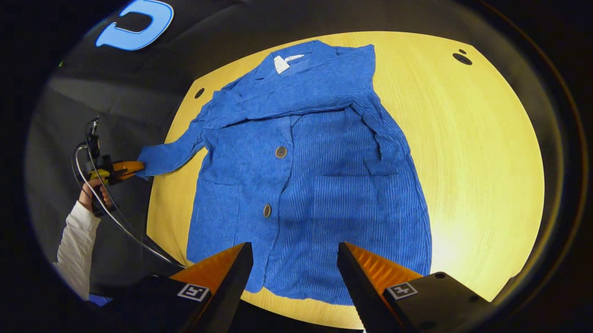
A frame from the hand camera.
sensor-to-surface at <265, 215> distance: 11.0 in
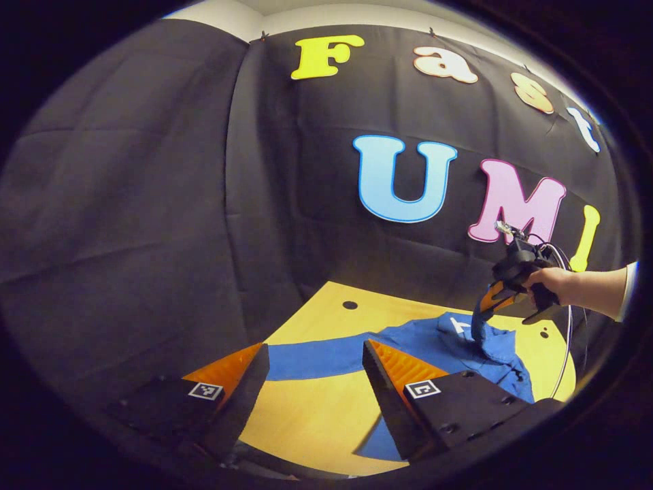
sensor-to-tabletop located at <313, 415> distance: 11.7 in
